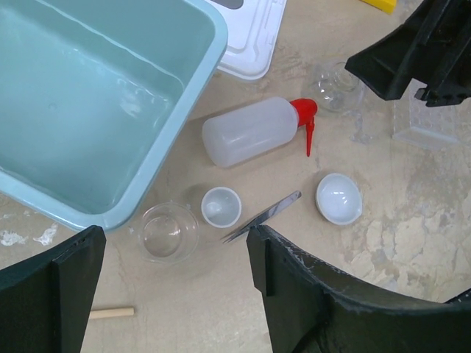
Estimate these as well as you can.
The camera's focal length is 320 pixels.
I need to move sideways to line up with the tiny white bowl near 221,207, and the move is 35 millimeters to the right.
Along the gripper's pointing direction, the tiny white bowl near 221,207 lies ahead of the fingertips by 135 millimeters.
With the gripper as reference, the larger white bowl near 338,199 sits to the right.
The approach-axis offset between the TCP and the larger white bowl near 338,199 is 171 millimeters.
